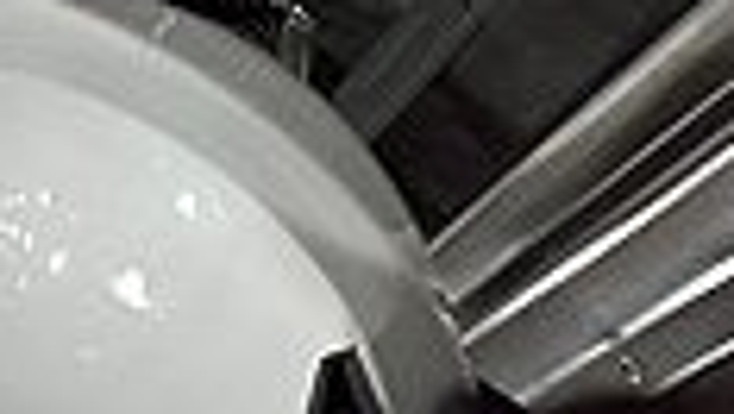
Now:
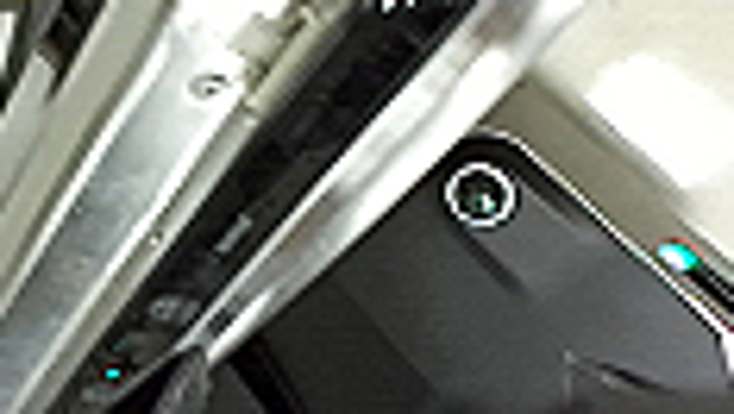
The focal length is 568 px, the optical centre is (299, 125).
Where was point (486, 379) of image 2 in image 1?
out of view
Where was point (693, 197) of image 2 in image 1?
out of view
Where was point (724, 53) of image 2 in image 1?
out of view
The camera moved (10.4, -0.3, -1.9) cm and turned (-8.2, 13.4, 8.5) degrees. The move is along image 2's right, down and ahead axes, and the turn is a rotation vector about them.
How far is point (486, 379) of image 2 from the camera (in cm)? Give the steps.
Match in image 1: out of view, so can't triangulate
Depth by eye ≈ 50.8 cm
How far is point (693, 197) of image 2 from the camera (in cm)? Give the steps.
Match in image 1: out of view, so can't triangulate
Depth by eye ≈ 67.2 cm
